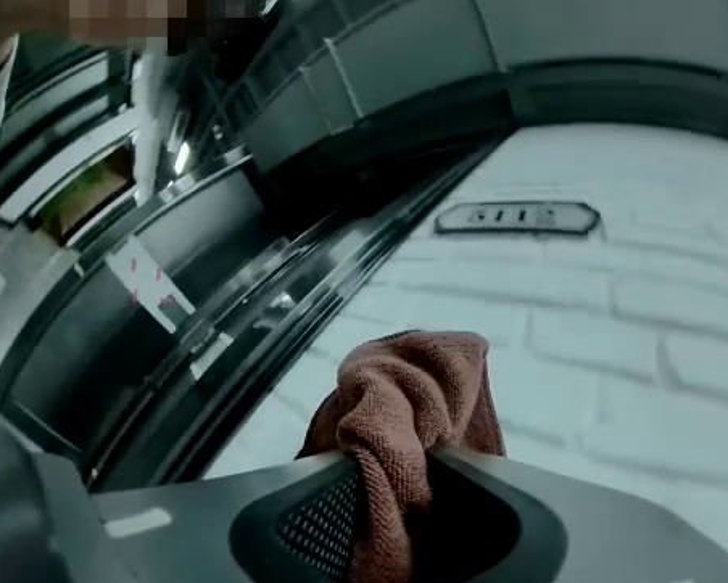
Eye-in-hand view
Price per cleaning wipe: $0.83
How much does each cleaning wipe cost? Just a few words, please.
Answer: $0.83 per wipe
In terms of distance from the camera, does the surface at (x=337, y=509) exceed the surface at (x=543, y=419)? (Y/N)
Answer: N
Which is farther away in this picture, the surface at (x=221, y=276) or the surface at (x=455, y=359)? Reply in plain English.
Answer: The surface at (x=221, y=276) is farther.
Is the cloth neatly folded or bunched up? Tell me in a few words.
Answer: Bunched up and crumpled
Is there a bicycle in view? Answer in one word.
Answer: No
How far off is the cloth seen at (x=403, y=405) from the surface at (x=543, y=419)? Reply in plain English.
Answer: It's about 11.5 centimetres.
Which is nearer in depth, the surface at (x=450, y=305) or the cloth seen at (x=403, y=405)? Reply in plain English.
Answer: That's the cloth seen at (x=403, y=405).
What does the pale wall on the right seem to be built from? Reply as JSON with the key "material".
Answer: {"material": "brick"}
